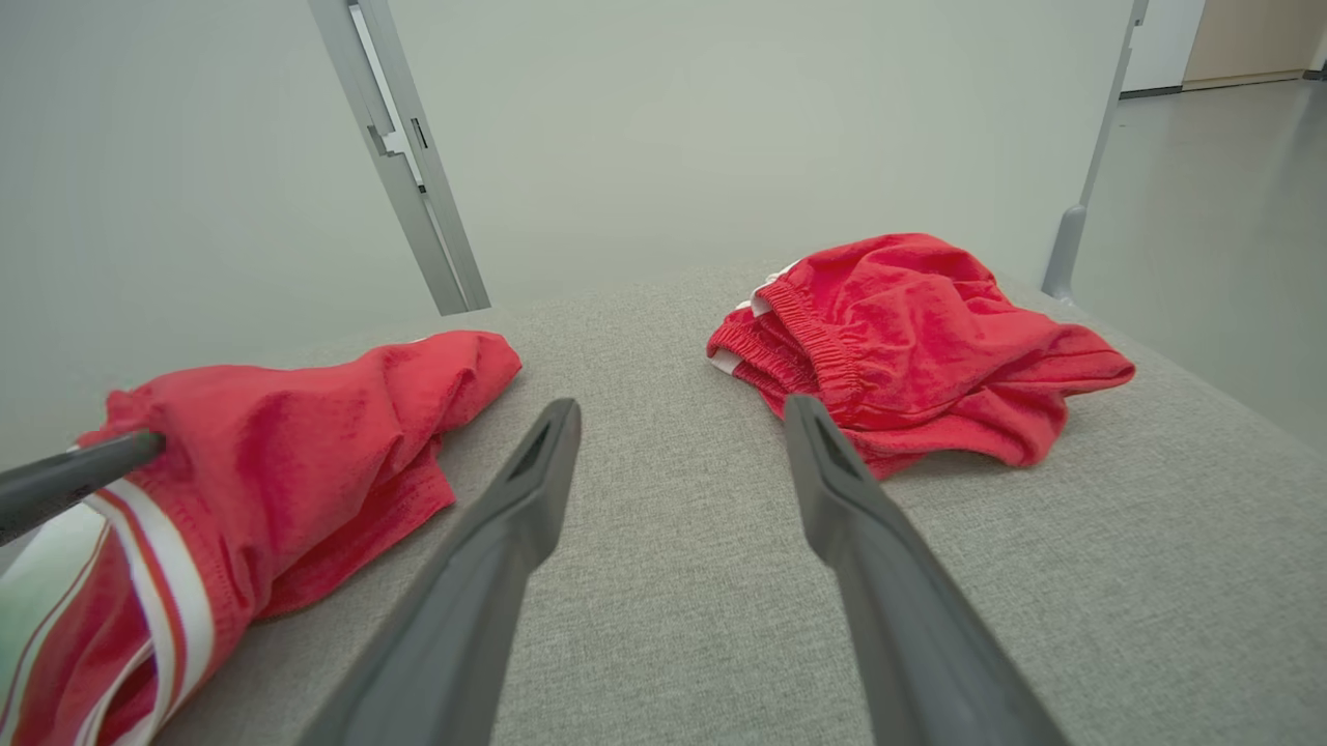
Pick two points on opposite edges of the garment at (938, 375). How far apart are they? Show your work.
Actual size ≈ 15.2 cm
Endpoints: (777, 274), (1051, 445)
Size in the image = √((1051 - 777)² + (445 - 274)²) = 323 px
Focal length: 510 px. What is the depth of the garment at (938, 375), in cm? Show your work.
Depth = focal length × actual size / size in the image = 510 × 15.2 / 323 = 24.0 cm
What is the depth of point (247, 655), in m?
0.193
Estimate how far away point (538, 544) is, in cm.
8.3
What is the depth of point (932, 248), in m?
0.292
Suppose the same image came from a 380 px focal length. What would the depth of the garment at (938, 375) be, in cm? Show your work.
Depth = focal length × actual size / size in the image = 380 × 15.2 / 323 = 17.9 cm
